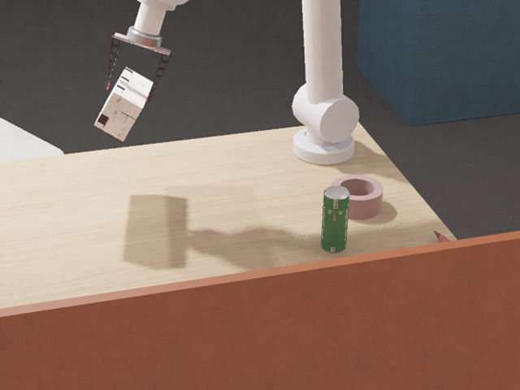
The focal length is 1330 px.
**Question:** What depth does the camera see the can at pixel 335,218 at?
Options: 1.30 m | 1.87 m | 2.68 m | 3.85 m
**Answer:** 2.68 m

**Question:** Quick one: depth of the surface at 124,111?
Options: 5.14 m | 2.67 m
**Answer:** 2.67 m

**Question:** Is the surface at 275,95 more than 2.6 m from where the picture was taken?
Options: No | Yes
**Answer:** Yes

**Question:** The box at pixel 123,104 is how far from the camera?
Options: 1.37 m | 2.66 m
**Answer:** 2.66 m

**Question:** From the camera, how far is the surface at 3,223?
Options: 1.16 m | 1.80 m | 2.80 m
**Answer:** 2.80 m

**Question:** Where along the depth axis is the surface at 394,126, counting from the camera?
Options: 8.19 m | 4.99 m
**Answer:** 4.99 m

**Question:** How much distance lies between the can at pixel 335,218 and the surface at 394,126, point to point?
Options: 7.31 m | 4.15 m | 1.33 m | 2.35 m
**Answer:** 2.35 m

